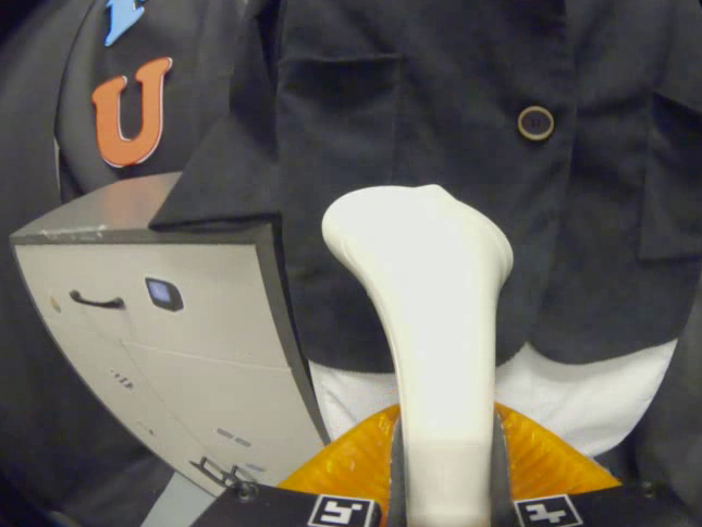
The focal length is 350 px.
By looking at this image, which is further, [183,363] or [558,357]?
[183,363]

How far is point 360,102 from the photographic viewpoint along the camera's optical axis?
0.620ft

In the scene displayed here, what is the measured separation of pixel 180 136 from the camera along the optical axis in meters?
0.72

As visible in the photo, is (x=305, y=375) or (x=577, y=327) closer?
(x=577, y=327)

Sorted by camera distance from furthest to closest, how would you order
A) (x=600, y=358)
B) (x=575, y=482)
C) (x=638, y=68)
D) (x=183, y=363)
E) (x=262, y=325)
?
(x=183, y=363) → (x=262, y=325) → (x=600, y=358) → (x=638, y=68) → (x=575, y=482)

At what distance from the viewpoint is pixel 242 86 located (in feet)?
0.93

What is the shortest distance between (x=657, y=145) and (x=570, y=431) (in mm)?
307

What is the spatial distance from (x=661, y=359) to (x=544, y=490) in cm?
27.3

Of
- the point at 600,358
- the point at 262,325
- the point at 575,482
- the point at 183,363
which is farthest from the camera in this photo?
the point at 183,363

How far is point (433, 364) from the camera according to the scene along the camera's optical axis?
4.48 inches

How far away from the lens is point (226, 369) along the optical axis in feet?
1.18

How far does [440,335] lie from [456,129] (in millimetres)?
143

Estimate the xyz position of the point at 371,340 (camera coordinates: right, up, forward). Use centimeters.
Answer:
(1.3, -6.0, 23.8)

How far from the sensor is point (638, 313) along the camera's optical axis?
0.20 meters

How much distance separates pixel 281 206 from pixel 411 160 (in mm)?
94

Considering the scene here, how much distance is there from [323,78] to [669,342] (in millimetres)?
365

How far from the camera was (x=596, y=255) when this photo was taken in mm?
203

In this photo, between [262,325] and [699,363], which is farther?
[699,363]

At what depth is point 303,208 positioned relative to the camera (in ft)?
0.71

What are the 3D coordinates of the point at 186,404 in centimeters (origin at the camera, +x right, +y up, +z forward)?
(-26.3, -22.8, 43.8)

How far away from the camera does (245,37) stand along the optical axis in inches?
10.11

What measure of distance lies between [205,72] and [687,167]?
88.9 centimetres

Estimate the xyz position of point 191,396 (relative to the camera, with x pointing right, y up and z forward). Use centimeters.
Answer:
(-24.0, -20.3, 42.0)
